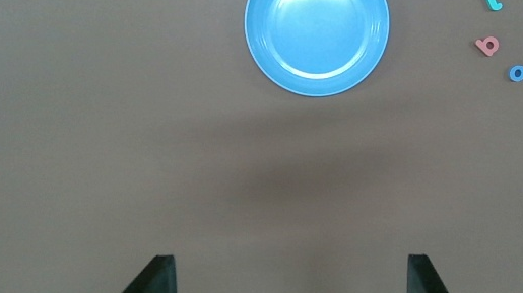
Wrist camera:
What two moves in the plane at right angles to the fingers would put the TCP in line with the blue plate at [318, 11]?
That's 10mm to the right and 173mm up.
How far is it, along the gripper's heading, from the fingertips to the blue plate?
Roughly 405mm.
